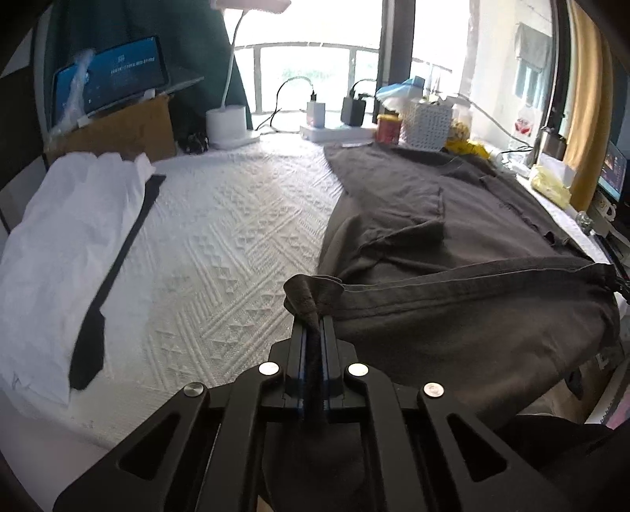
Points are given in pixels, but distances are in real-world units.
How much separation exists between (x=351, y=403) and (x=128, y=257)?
24.3 centimetres

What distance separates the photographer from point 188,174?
32.6cm

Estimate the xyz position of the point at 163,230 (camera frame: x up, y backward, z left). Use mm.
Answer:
(33, -228, 163)

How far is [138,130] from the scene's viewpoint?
297 millimetres

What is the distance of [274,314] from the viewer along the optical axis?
0.549 feet

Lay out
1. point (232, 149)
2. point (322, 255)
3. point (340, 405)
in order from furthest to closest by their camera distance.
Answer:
point (232, 149)
point (322, 255)
point (340, 405)

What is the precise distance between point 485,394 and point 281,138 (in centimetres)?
52.4

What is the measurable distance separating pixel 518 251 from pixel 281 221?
288 millimetres

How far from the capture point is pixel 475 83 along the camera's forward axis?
135.3cm

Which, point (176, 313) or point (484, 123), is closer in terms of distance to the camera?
point (176, 313)

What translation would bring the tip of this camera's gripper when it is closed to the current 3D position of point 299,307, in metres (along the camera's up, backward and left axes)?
(0.011, 0.008, 0.007)

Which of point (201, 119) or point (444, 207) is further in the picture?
point (201, 119)

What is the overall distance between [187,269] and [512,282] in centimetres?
28.6

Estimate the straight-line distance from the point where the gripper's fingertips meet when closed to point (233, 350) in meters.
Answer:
0.059

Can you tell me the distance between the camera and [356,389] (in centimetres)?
7.0

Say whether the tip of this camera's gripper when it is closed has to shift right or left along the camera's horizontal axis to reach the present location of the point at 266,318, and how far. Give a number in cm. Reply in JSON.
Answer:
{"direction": "left", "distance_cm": 3.2}

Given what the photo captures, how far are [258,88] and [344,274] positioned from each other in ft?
6.430

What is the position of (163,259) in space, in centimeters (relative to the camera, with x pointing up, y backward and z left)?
(0.1, -19.7, 14.1)

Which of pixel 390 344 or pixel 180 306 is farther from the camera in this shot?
pixel 180 306

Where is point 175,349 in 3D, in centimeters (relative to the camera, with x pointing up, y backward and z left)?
(-6.1, -13.9, 9.4)

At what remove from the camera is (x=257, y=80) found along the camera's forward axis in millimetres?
1464

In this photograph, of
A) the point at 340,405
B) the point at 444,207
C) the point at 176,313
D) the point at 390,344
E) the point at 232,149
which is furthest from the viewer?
the point at 232,149

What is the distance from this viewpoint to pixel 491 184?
1.074 feet

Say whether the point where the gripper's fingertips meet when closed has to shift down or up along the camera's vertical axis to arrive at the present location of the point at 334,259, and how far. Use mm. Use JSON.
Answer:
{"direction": "up", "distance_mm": 36}

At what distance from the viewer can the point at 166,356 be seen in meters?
0.134

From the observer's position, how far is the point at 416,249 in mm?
213

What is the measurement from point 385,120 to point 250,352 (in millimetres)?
496
